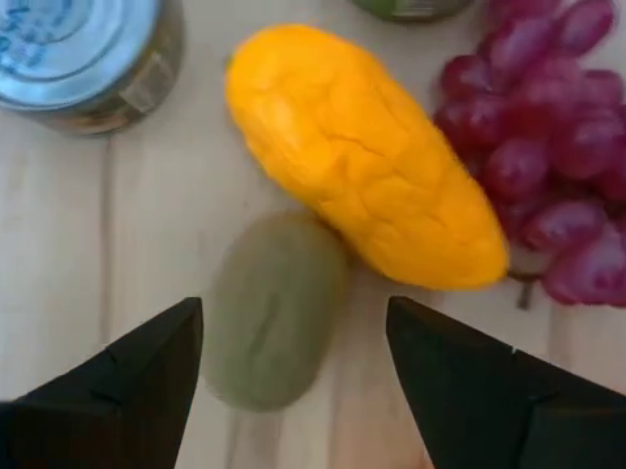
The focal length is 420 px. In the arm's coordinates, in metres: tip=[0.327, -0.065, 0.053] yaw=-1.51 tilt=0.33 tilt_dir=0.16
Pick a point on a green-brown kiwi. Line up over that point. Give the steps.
Green-brown kiwi: pixel (277, 323)
Where the gripper would land: (294, 291)
Offset right in the picture ≈ -0.006 m
Offset up in the picture ≈ -0.011 m
Picture right, in the arm's axes = (cos(yaw), sin(yaw)) = (cos(-1.51), sin(-1.51)) = (0.061, -0.998)
Picture up, in the arm's axes = (-sin(yaw), cos(yaw)) = (0.998, 0.061)
Move = offset right * picture right + offset up * picture up = -0.006 * (0.061, -0.998) + (-0.011) * (0.998, 0.061) = (-0.011, 0.005) m
Goal = tip + move = (0.327, -0.065) + (-0.011, 0.005) = (0.316, -0.060) m
Length of the move = sqrt((-0.011)^2 + 0.005^2) = 0.012 m
Lined up to begin with (within 0.02 m)? 0.012 < 0.02, so yes
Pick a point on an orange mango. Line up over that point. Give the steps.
Orange mango: pixel (363, 156)
Where the gripper would land: (294, 291)
Offset right in the picture ≈ 0.020 m
Offset up in the picture ≈ 0.043 m
Picture right, in the arm's axes = (cos(yaw), sin(yaw)) = (cos(-1.51), sin(-1.51)) = (0.061, -0.998)
Picture up, in the arm's axes = (-sin(yaw), cos(yaw)) = (0.998, 0.061)
Move = offset right * picture right + offset up * picture up = 0.020 * (0.061, -0.998) + 0.043 * (0.998, 0.061) = (0.044, -0.017) m
Goal = tip + move = (0.327, -0.065) + (0.044, -0.017) = (0.371, -0.082) m
Length of the move = sqrt(0.044^2 + (-0.017)^2) = 0.047 m
Lined up to begin with (within 0.02 m)? 0.047 >= 0.02, so no
